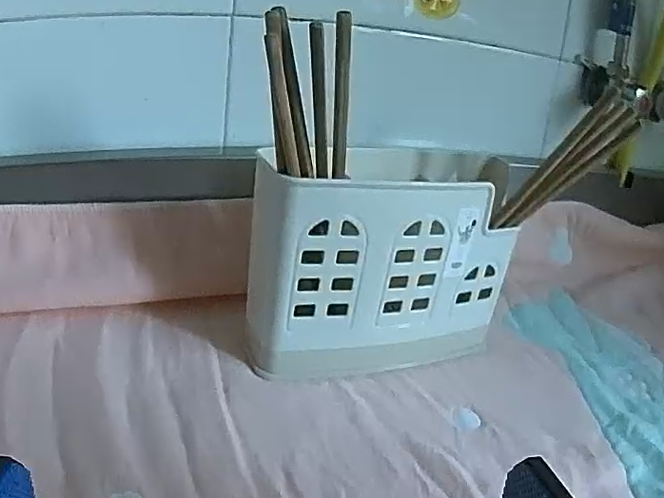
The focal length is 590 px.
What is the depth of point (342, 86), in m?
0.283
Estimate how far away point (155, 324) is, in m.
0.431
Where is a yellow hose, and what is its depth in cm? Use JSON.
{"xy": [651, 71], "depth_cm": 50.6}
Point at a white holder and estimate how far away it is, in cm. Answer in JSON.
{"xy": [381, 269], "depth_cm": 36.8}
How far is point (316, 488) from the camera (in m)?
0.311
